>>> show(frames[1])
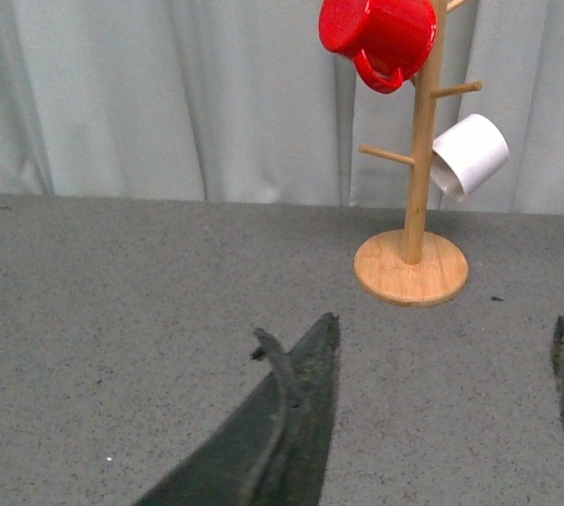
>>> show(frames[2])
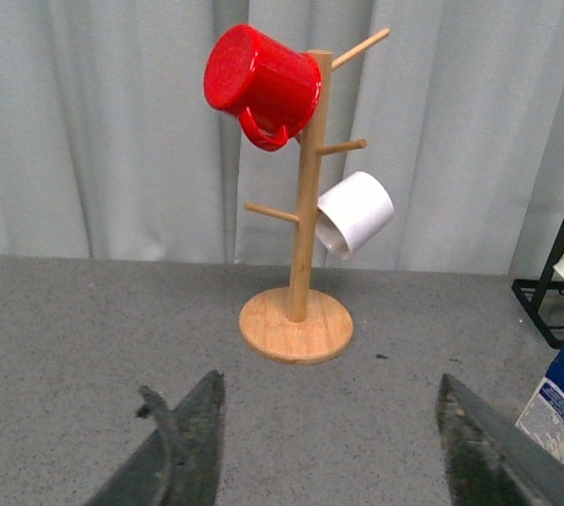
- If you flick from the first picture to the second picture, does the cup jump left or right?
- Left.
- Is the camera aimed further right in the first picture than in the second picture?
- No.
